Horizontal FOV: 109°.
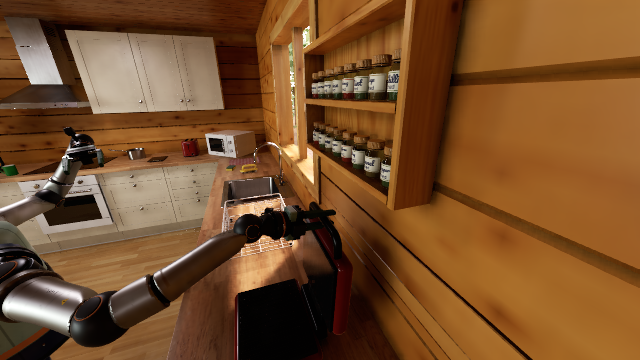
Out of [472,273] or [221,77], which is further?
[221,77]

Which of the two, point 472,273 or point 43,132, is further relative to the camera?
point 43,132

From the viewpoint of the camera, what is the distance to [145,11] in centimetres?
208.0

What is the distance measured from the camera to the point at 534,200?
29.2 cm

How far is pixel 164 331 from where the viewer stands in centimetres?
168.5

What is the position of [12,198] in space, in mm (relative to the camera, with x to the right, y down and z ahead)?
(-3025, 182, 2269)

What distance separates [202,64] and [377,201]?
2.83 m

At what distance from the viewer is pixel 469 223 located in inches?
15.10

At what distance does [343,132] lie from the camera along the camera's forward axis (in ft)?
2.09

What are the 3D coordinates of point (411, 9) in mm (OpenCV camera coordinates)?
(128, -238, 322)

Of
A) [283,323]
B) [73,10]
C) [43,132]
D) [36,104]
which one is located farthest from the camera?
[43,132]

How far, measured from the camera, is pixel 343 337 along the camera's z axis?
702mm

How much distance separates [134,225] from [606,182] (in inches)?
139.09

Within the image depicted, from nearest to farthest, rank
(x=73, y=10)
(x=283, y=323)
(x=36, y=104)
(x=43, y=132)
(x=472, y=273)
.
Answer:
(x=472, y=273), (x=283, y=323), (x=73, y=10), (x=36, y=104), (x=43, y=132)

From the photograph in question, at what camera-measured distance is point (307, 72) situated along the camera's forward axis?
2.787 feet

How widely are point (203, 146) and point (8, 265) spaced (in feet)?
9.65

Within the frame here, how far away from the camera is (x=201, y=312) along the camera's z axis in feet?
2.60

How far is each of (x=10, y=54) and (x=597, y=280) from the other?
167.91 inches

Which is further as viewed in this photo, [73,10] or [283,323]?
[73,10]

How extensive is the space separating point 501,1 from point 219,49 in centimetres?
331.6

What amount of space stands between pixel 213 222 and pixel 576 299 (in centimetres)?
143.0

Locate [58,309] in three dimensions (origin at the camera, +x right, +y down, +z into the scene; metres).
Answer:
(-0.458, 0.227, 0.404)

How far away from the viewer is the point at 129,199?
8.560ft
